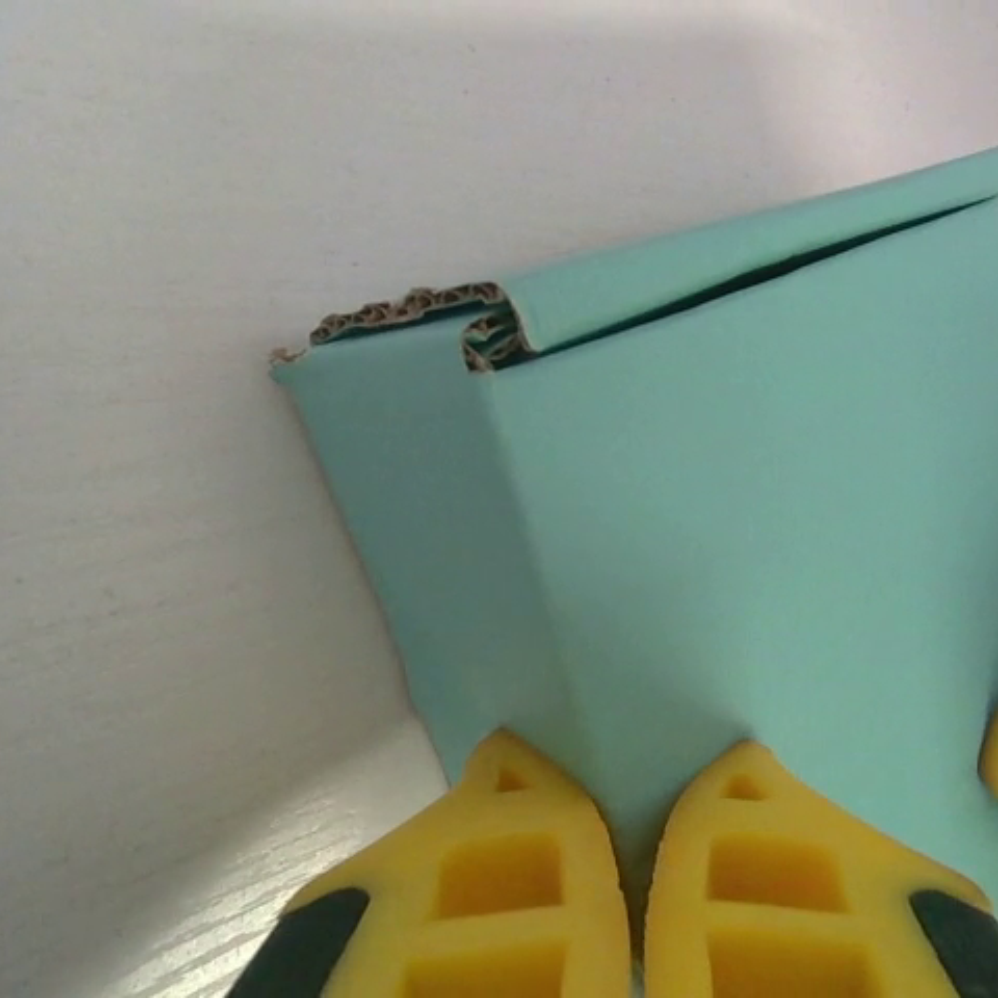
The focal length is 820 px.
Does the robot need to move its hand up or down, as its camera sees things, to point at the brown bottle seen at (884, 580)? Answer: Can't see any brown bottle.
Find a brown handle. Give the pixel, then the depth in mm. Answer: Brown handle not visible.
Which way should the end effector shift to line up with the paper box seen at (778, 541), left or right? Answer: right
